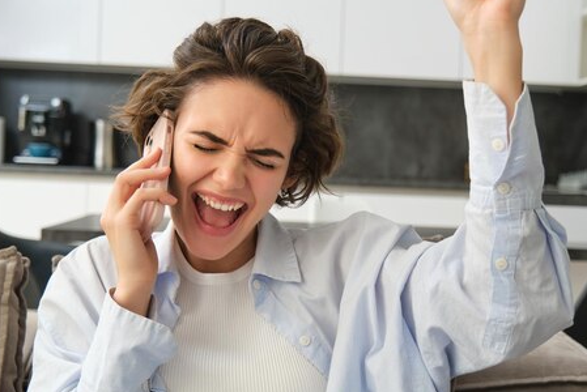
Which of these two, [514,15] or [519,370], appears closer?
[514,15]

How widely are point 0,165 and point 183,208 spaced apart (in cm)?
412

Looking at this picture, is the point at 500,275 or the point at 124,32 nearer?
the point at 500,275

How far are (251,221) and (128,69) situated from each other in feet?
14.4

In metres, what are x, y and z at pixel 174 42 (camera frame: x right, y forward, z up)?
(-0.64, 5.37, 0.82)

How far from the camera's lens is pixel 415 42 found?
17.6 ft

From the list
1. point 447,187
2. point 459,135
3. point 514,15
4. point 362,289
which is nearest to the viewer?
point 514,15

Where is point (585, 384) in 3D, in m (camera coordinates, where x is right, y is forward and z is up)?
(0.44, 1.50, -0.29)

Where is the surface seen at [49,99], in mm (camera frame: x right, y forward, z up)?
(-1432, 5840, 562)

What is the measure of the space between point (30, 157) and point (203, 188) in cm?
425

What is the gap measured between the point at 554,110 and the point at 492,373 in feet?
15.3

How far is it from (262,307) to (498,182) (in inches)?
16.5

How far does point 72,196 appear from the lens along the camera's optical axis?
5135 mm

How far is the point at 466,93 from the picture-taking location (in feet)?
3.77

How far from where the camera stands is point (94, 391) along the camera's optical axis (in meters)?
1.26

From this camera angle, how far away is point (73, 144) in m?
5.88

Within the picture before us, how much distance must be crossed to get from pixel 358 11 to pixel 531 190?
4.34 meters

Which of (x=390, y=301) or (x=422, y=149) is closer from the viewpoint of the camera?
(x=390, y=301)

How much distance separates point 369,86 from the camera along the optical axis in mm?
5884

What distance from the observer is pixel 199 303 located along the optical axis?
4.65 ft

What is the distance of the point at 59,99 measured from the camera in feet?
18.3

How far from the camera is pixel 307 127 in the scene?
60.0 inches

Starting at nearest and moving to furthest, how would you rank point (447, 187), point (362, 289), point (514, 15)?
point (514, 15) → point (362, 289) → point (447, 187)
